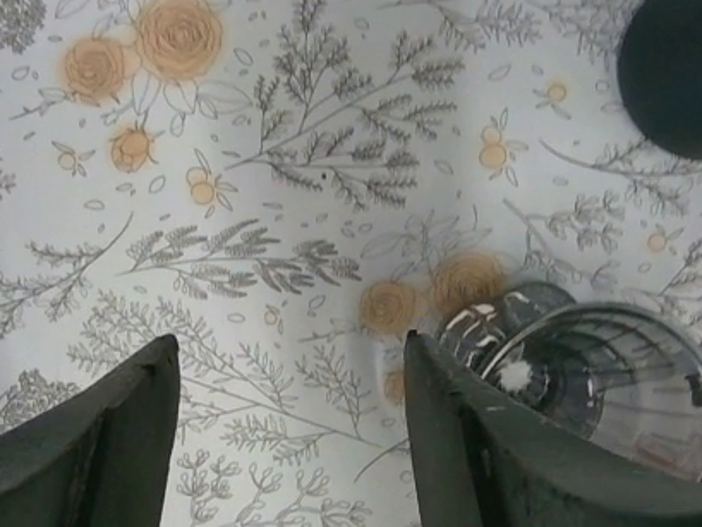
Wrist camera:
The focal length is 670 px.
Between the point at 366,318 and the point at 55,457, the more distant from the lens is the point at 366,318.
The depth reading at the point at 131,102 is 11.9 inches.
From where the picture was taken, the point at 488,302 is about 12.8 inches away.
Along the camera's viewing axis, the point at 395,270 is 12.9 inches out.
